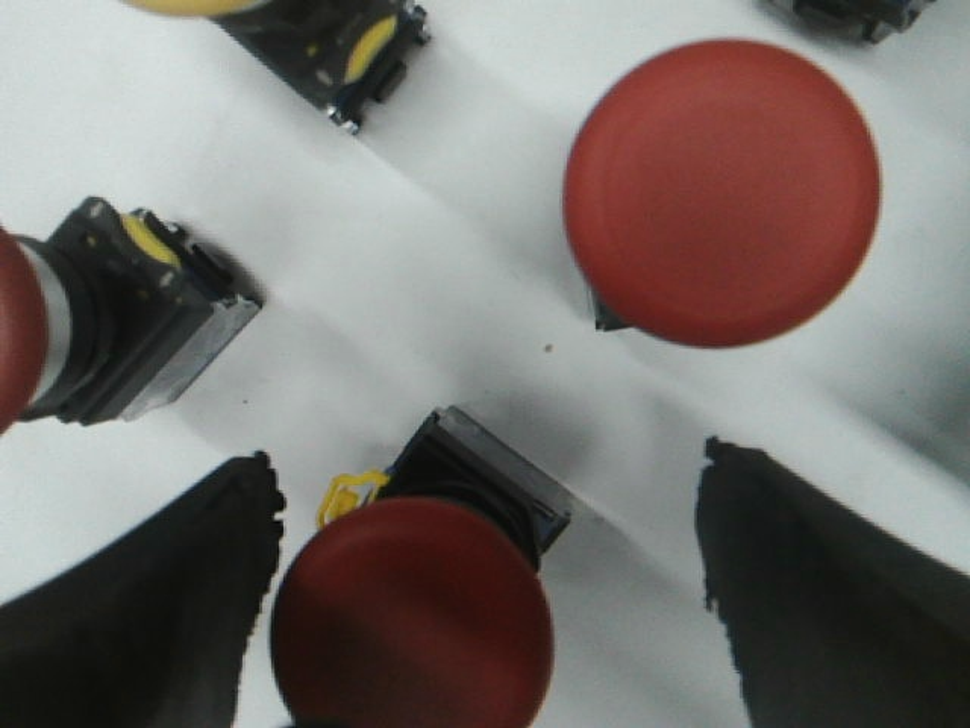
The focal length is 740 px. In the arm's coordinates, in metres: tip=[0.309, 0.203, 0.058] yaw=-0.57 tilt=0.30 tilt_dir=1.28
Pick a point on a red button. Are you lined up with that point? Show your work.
Red button: pixel (414, 615)
Where the gripper would land: (484, 545)
Gap right in the picture ≈ -0.007 m
Gap up in the picture ≈ -0.003 m
Picture right, in the arm's axes = (cos(yaw), sin(yaw)) = (cos(-0.57), sin(-0.57)) = (0.842, -0.540)
Picture up, in the arm's axes = (-sin(yaw), cos(yaw)) = (0.540, 0.842)
Move = gap right × picture right + gap up × picture up = -0.007 × (0.842, -0.540) + (-0.003) × (0.540, 0.842) = (-0.008, 0.001) m
Target = tip + move = (0.309, 0.203) + (-0.008, 0.001) = (0.301, 0.204) m
Distance to move = √((-0.008)² + 0.001²) = 0.008 m
Lined up (within 0.02 m)? 0.008 < 0.02, so yes
